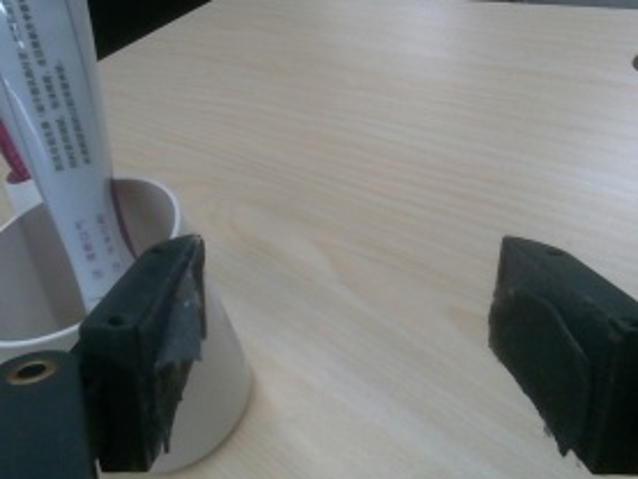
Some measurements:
Query: Depth to the surface at (512, 245), please. I need it in inches.
Result: 3.7 inches
Query: The surface at (254, 236) — depth, in inches?
Result: 11.7 inches
Query: Work out whether the surface at (623, 104) or the surface at (323, 282) is the more distant one.
Result: the surface at (623, 104)
